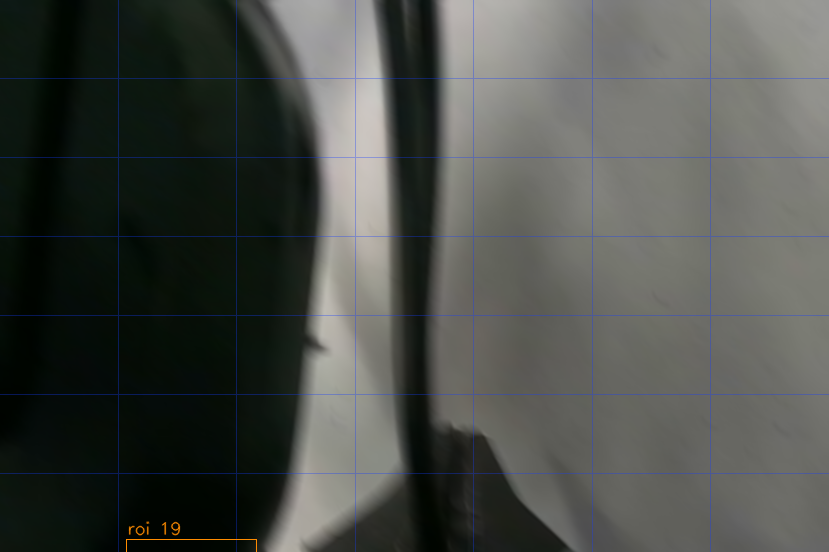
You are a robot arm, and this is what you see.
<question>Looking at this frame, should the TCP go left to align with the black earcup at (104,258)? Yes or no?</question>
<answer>yes</answer>
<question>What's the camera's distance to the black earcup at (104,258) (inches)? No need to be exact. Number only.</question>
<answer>3</answer>
